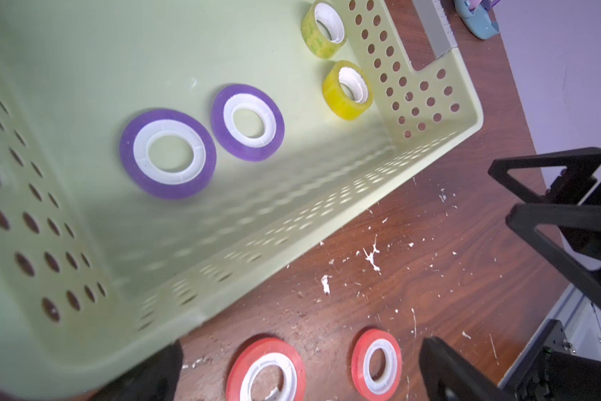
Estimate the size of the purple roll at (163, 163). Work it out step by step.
Physical span ≈ 5.4 cm
Edges: (153, 195), (181, 112)
Span in the image = √((181 − 153)² + (195 − 112)²) = 88 px
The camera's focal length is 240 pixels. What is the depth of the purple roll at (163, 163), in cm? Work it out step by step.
Distance = focal length × physical span ÷ span in the image = 240 × 5.4 ÷ 88 = 14.7 cm
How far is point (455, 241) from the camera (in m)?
0.31
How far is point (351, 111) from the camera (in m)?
0.23
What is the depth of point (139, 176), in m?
0.14
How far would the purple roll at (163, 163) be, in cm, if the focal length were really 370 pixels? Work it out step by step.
Distance = focal length × physical span ÷ span in the image = 370 × 5.4 ÷ 88 = 22.7 cm
